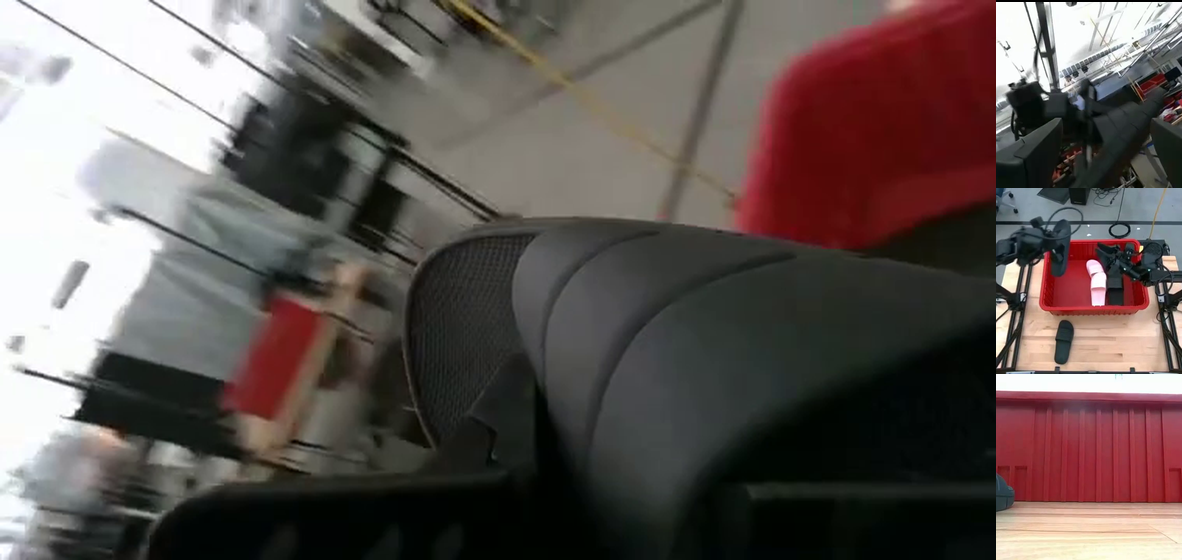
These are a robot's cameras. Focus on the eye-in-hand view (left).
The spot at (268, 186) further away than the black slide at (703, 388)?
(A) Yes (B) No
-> A
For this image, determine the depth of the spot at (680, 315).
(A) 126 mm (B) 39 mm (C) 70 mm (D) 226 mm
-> C
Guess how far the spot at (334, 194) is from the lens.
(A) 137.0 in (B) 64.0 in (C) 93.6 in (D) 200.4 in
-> C
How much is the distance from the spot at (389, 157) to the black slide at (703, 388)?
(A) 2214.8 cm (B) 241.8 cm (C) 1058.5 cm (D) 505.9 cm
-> B
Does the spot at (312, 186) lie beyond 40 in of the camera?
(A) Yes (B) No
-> A
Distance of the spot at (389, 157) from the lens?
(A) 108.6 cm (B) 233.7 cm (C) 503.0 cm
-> B
